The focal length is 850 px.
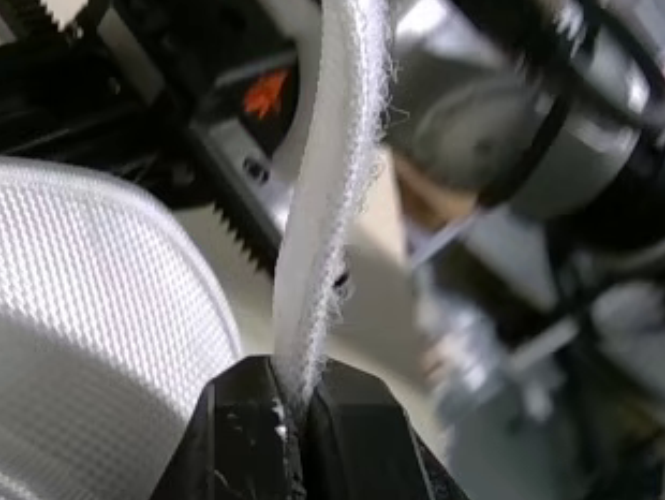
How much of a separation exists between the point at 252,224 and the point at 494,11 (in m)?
0.06

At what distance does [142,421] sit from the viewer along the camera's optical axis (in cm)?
9.3

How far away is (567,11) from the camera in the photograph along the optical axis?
0.15 metres

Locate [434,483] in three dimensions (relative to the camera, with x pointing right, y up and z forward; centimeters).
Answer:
(0.8, -2.0, 7.1)

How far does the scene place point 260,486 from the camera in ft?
0.21

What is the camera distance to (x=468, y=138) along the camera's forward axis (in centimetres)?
26.1

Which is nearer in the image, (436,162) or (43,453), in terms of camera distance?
(43,453)

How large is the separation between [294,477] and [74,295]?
39mm

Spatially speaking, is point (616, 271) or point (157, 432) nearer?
point (157, 432)

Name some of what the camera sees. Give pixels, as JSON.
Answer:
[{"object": "white strap", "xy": [340, 125]}]

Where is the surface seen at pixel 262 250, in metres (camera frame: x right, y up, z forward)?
(-0.014, 0.000, 0.172)

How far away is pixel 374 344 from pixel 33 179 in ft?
0.68

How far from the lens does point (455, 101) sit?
0.25 meters

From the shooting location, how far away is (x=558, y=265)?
13.22 inches

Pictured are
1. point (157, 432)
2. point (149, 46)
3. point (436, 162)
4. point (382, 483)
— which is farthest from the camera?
point (436, 162)

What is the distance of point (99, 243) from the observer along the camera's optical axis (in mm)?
104

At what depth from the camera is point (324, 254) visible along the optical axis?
0.09m

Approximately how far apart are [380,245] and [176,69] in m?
0.20
